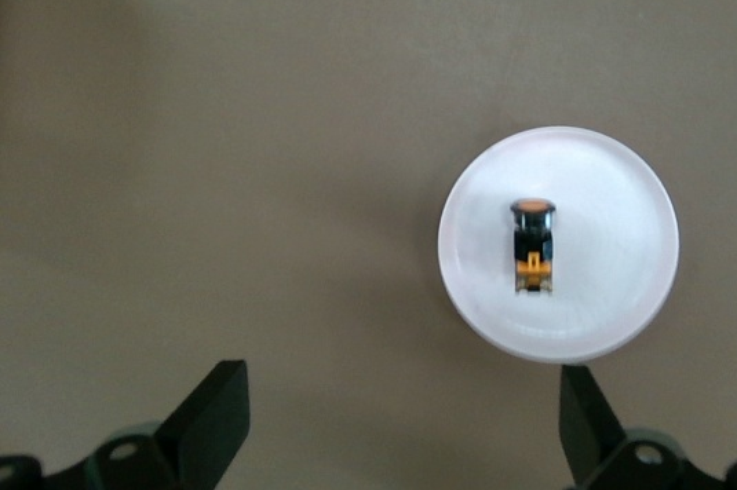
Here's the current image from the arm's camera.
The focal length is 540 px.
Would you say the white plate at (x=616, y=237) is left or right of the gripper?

right

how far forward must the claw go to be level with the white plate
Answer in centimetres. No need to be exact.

26

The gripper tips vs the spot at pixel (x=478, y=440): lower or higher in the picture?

higher

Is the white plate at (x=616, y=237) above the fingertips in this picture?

yes

